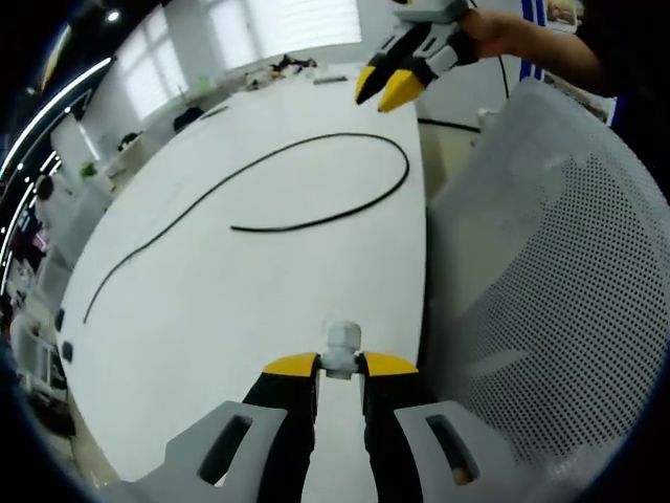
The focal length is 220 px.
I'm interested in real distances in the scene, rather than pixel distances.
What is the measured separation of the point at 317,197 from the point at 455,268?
8.63 inches

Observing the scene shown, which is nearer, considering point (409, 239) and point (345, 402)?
point (345, 402)

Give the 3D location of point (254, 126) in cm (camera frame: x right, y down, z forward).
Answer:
(-26.2, -39.7, 57.6)

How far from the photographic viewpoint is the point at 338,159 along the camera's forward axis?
0.385m

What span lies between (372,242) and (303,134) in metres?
0.362

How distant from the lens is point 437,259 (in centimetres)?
25.5

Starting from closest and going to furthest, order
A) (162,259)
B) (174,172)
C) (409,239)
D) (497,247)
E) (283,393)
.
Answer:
(283,393) → (497,247) → (409,239) → (162,259) → (174,172)

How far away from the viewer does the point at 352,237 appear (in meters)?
0.278

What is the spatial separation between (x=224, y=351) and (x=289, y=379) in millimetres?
182

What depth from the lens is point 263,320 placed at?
22.8cm

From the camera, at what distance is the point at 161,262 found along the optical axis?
0.301 metres

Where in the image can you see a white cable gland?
(342, 342)

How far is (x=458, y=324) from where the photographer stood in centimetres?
18.9

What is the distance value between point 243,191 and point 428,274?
1.106 ft

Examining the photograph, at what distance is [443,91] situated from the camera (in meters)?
1.567

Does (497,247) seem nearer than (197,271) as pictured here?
Yes

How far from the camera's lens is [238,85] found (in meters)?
1.542

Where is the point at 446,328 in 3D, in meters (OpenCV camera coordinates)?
(0.112, 0.078, 0.203)
